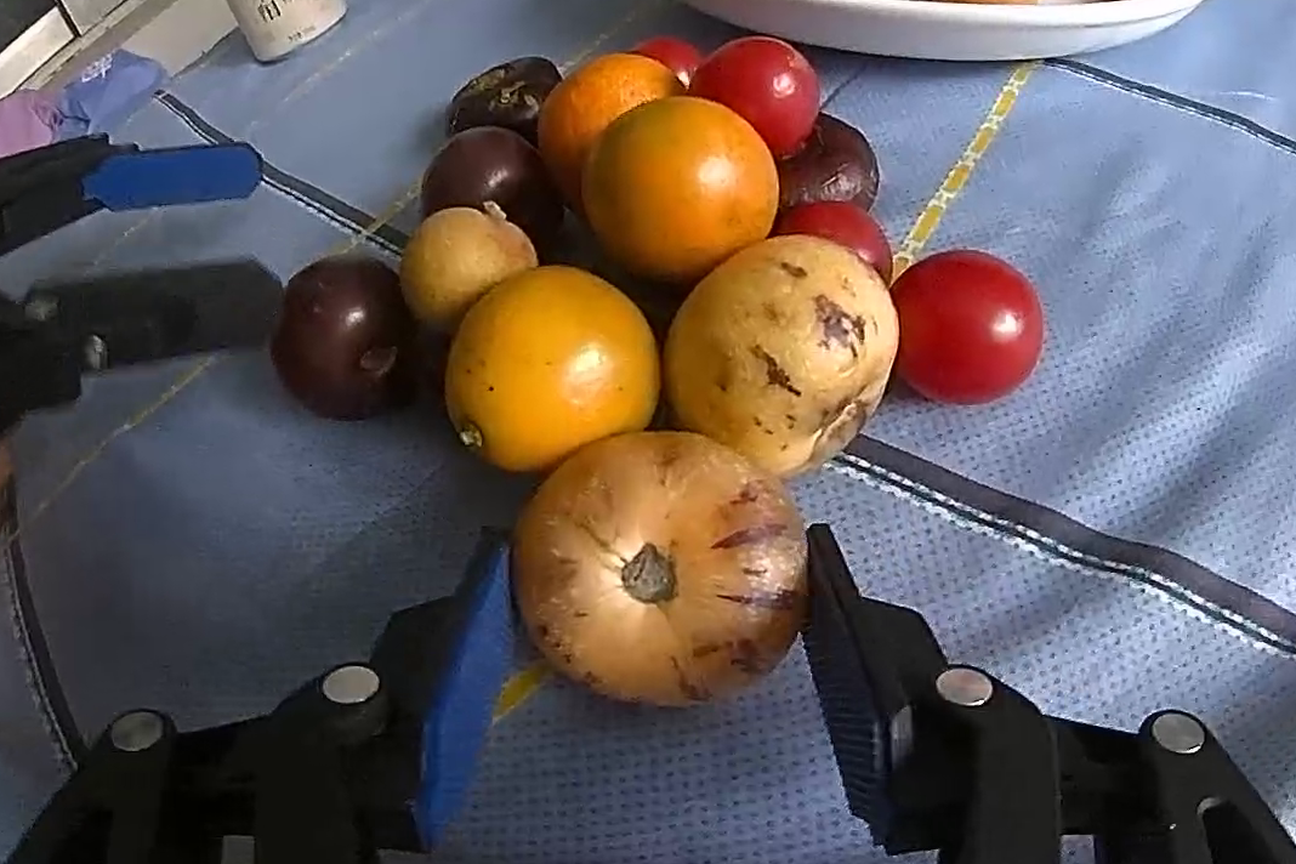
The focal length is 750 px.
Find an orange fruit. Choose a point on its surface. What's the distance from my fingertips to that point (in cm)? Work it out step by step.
Where the fingertips would meet: at (668, 562), depth: about 12.9 cm
Orange fruit: at (680, 182), depth: about 13.2 cm
Ahead = object depth - fingertip depth = 13.2 - 12.9 = 0.3 cm
Right of the fingertips: about 0.2 cm
Down from the fingertips: about -6.8 cm
Distance = sqrt(ahead^2 + right^2 + down^2) = sqrt(0.3^2 + 0.2^2 + (-6.8)^2) = 6.8 cm
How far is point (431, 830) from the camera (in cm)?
6.5
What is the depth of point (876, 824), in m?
0.068
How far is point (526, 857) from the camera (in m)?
0.101
